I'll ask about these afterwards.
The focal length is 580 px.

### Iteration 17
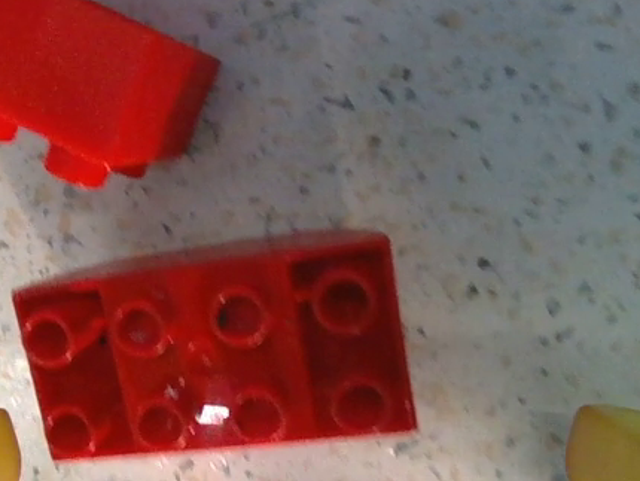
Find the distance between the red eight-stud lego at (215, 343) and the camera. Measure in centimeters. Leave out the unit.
9.0
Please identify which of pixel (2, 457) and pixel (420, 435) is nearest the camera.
pixel (2, 457)

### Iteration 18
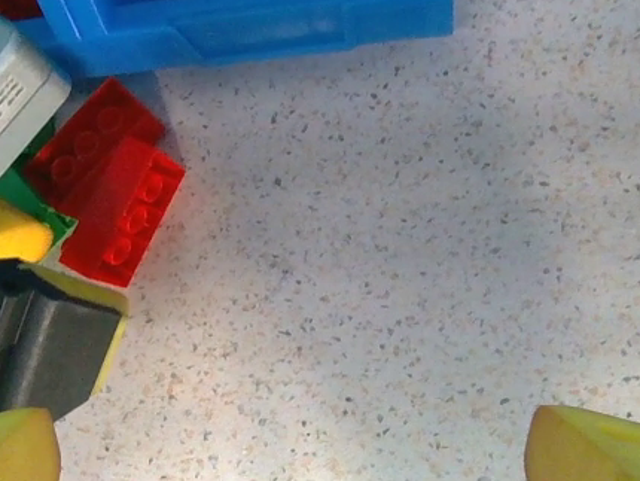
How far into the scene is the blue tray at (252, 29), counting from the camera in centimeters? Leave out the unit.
23.7
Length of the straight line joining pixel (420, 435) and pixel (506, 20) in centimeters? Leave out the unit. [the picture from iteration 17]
7.6

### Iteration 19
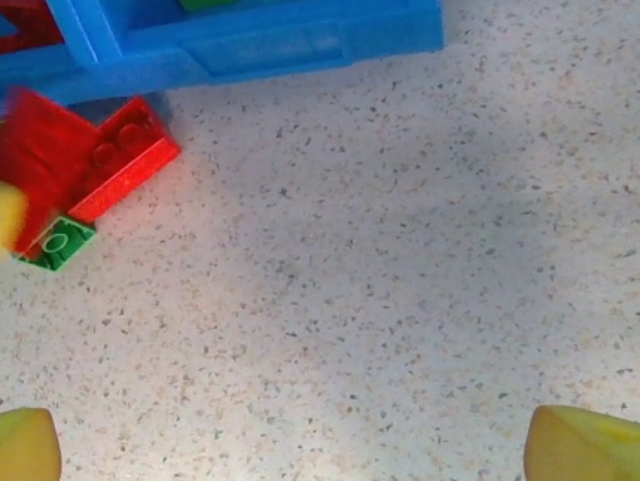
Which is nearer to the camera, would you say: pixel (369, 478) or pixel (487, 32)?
pixel (369, 478)

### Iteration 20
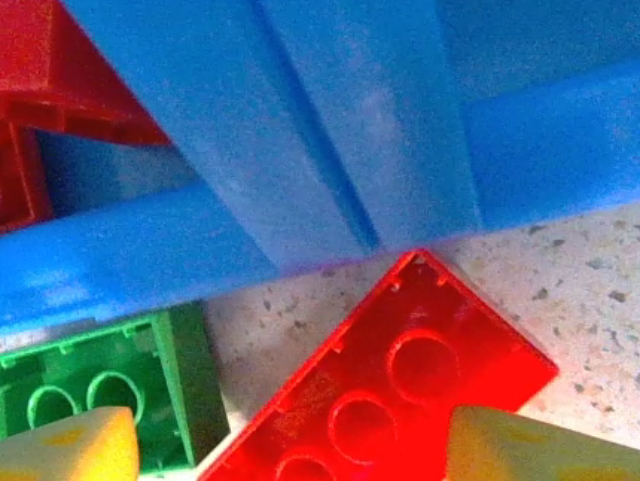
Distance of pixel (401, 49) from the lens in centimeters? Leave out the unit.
4.5
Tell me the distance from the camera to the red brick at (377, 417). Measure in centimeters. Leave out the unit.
10.6

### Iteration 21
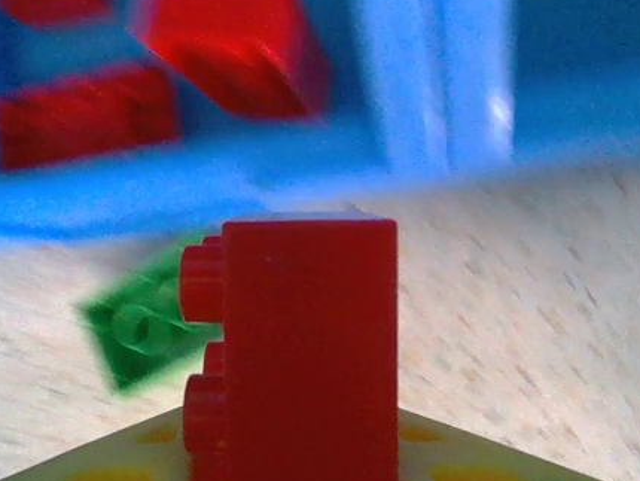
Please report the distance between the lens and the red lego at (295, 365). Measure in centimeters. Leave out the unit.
6.5
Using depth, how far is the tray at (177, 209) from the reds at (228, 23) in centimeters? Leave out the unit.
4.6
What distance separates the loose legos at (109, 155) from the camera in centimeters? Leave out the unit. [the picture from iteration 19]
28.6
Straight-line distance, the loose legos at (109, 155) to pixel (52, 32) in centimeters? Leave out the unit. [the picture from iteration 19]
7.2
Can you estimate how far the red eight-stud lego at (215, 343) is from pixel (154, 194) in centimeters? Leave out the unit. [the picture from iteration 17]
3.4
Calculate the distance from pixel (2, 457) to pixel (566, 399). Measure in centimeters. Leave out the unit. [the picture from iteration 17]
9.6
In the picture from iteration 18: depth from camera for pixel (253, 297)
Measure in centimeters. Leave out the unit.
25.9
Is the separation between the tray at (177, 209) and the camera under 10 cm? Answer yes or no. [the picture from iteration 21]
No
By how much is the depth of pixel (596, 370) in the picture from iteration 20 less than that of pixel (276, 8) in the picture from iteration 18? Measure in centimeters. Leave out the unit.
10.5
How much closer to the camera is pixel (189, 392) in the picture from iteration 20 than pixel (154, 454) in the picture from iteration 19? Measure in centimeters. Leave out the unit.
14.7
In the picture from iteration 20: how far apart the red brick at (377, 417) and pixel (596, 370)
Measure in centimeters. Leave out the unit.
4.6
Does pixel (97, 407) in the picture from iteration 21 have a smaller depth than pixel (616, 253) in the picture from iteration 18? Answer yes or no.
Yes
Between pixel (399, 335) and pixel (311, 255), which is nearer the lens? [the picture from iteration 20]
pixel (311, 255)
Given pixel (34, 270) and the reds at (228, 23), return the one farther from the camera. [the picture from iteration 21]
pixel (34, 270)
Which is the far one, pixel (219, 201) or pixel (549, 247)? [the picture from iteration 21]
pixel (549, 247)
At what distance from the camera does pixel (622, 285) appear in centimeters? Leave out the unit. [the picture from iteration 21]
16.9
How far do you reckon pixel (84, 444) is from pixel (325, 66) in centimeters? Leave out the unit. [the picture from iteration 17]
7.7
